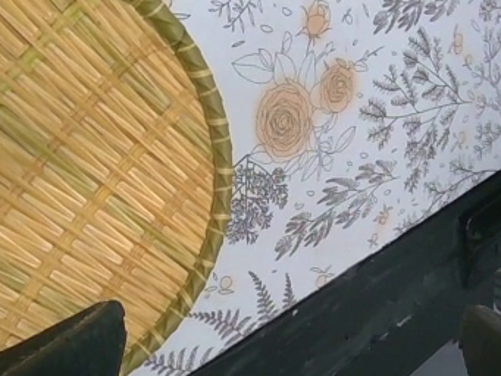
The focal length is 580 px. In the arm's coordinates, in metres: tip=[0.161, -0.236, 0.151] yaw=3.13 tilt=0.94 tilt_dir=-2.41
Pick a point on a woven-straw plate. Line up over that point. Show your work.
Woven-straw plate: pixel (35, 171)
Spot straight below the gripper: (80, 226)
Gap right in the image ~ -0.013 m
Gap up in the image ~ 0.024 m
Image right, in the arm's axes = (cos(yaw), sin(yaw)) = (cos(3.13), sin(3.13)) = (-1.000, 0.012)
Image up, in the arm's axes = (-sin(yaw), cos(yaw)) = (-0.012, -1.000)
Move = gap right * image right + gap up * image up = -0.013 * (-1.000, 0.012) + 0.024 * (-0.012, -1.000) = (0.013, -0.024) m
Goal = tip + move = (0.161, -0.236) + (0.013, -0.024) = (0.174, -0.260) m
Distance to move = sqrt(0.013**2 + (-0.024)**2) = 0.027 m
Lined up before moving (within 0.02 m)? 0.027 >= 0.02, so no
